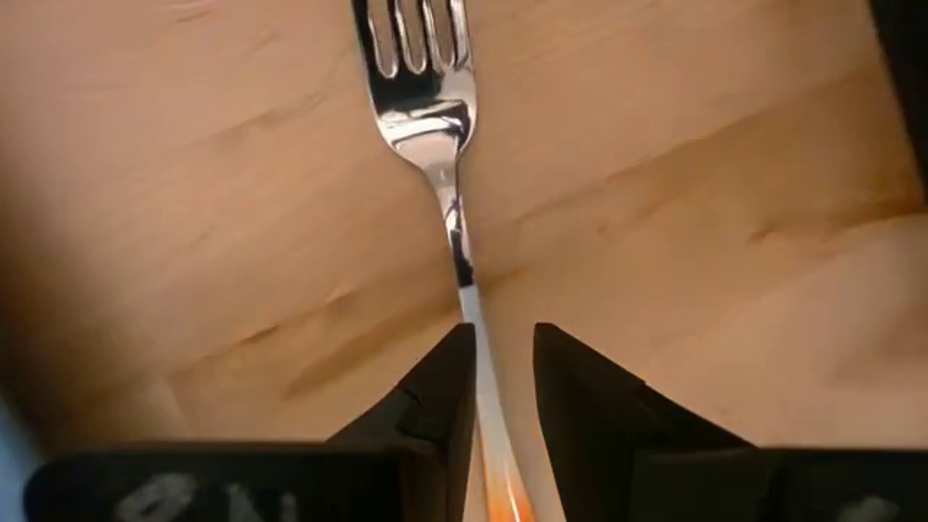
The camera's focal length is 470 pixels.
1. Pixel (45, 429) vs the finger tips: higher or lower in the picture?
Lower.
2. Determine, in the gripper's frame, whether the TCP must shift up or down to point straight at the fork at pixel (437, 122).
up
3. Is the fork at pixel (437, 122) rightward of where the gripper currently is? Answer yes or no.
No.
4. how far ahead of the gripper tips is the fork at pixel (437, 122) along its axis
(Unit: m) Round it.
0.02
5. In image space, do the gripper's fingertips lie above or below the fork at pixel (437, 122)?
Below.
